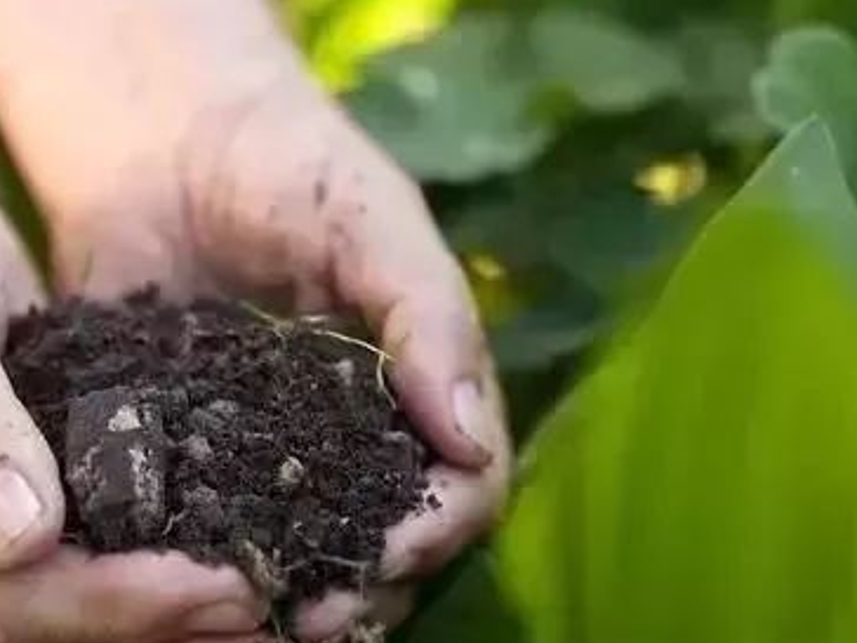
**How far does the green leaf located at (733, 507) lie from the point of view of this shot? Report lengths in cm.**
58.1 cm

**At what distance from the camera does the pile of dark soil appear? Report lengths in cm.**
72.5 cm

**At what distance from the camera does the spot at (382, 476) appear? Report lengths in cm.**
73.8 cm

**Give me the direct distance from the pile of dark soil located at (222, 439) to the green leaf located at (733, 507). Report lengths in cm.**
17.3 cm

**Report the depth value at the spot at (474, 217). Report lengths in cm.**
90.6 cm

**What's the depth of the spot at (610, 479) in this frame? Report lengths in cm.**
58.7 cm

